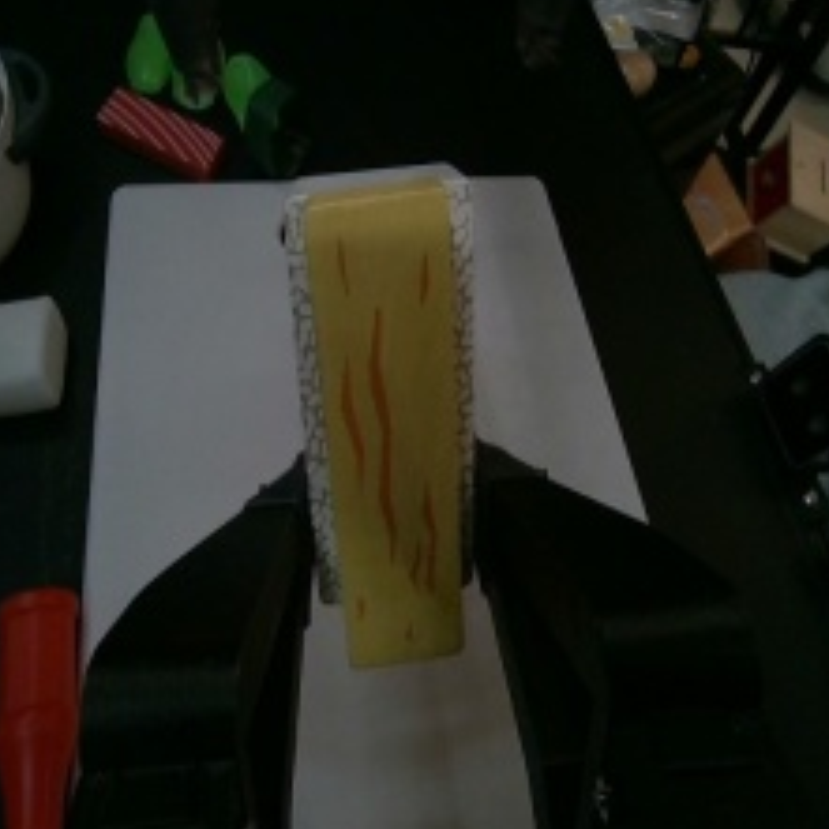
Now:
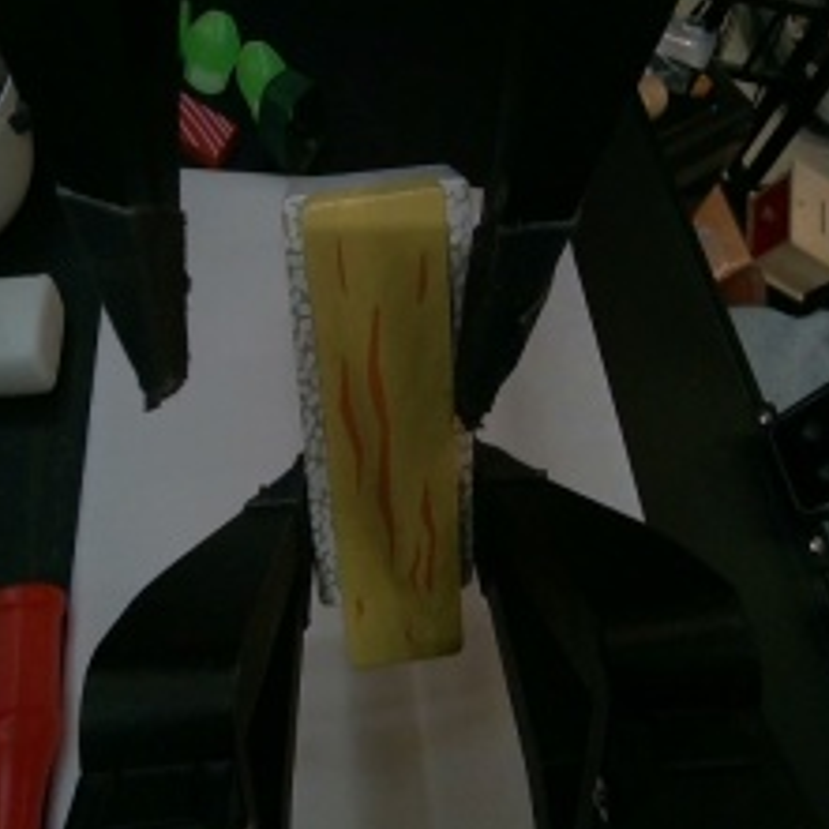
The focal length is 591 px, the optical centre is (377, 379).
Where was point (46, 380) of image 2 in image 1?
[52, 397]
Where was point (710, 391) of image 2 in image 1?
[700, 357]
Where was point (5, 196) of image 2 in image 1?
[6, 225]
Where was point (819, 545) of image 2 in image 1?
[813, 498]
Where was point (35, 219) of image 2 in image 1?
[36, 245]
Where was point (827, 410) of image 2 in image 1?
[814, 364]
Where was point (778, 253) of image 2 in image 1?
[779, 216]
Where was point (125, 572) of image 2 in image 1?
[134, 573]
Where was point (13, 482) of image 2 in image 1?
[24, 496]
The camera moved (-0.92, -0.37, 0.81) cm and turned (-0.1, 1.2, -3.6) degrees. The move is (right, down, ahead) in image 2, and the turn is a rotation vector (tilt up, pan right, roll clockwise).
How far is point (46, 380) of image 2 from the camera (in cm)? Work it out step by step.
In image 1: (52, 397)
Lens distortion: small
With the camera's turn undone = (52, 397) rotated by (0.1, -1.2, 3.6) degrees = (35, 375)
Shift in x = 35 − 46 = -11 px
Pixels from centre = 35 − 377 = -342 px
Depth = (focal length × move right − pixels from centre × move ahead) ÷ shift = (591 × (-0.92) − (-342) × 0.81) ÷ (-11) = (-543.72 − (-277.02)) ÷ (-11) = -266.7 ÷ (-11) = 24.2 cm
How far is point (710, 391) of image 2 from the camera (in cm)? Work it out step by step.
In image 1: (700, 357)
Lens distortion: small
With the camera's turn undone = (700, 357) rotated by (0.1, -1.2, 3.6) degrees = (685, 376)
Shift in x = 685 − 710 = -25 px
Pixels from centre = 685 − 377 = 308 px
Depth = (focal length × move right − pixels from centre × move ahead) ÷ shift = (591 × (-0.92) − 308 × 0.81) ÷ (-25) = (-543.72 − 249.48) ÷ (-25) = -793.2 ÷ (-25) = 31.7 cm
